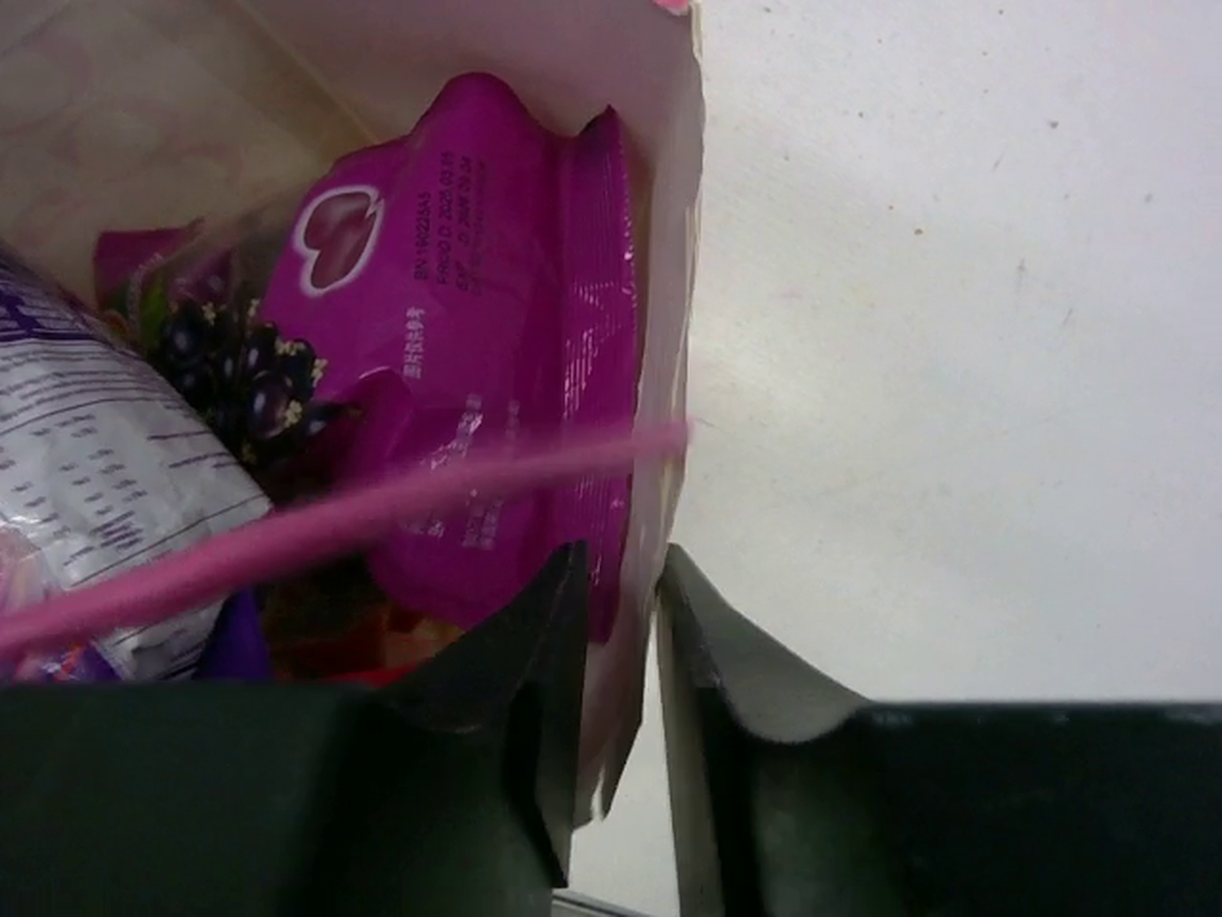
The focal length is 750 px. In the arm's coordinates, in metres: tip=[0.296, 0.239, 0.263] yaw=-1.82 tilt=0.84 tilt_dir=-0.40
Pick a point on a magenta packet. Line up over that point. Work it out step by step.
Magenta packet: pixel (478, 325)
Where the gripper would land: (549, 481)
Error right in the picture ≈ -0.028 m
Error up in the picture ≈ 0.048 m
Picture right, in the arm's axes = (cos(yaw), sin(yaw)) = (cos(-1.82), sin(-1.82)) = (-0.247, -0.969)
Picture up, in the arm's axes = (-sin(yaw), cos(yaw)) = (0.969, -0.247)
Move = error right × picture right + error up × picture up = -0.028 × (-0.247, -0.969) + 0.048 × (0.969, -0.247) = (0.053, 0.015) m
Target = tip + move = (0.296, 0.239) + (0.053, 0.015) = (0.349, 0.254) m
Distance to move = √(0.053² + 0.015²) = 0.055 m
Lined up already (within 0.02 m)? 0.055 ≥ 0.02, so no
